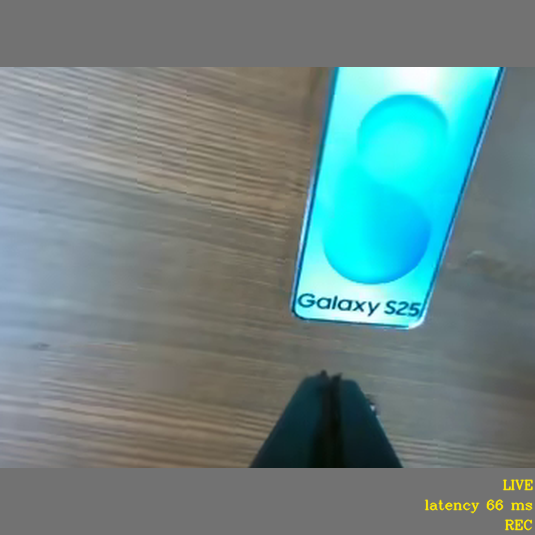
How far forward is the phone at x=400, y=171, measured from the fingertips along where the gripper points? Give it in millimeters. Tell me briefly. 139 mm from the fingertips.
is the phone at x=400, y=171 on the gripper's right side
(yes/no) Yes.
